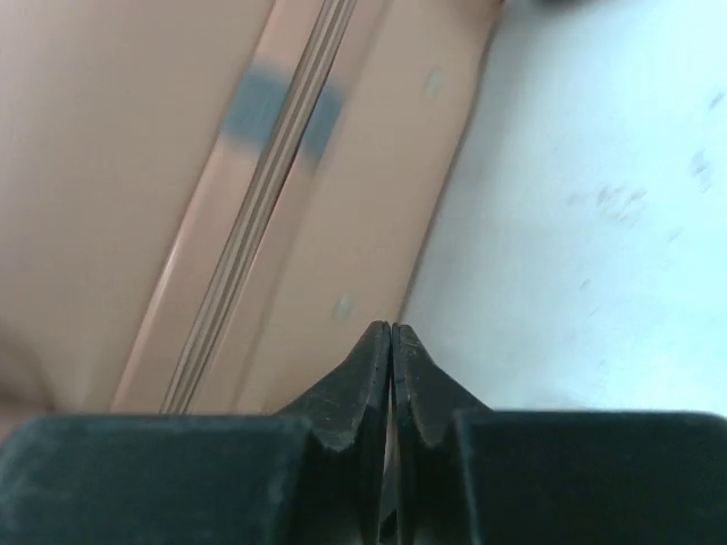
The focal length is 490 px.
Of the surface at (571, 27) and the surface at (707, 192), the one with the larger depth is the surface at (571, 27).
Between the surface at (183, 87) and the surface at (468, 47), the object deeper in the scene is the surface at (468, 47).
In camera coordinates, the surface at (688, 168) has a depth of 191 mm.
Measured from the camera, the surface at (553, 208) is 233 mm away.
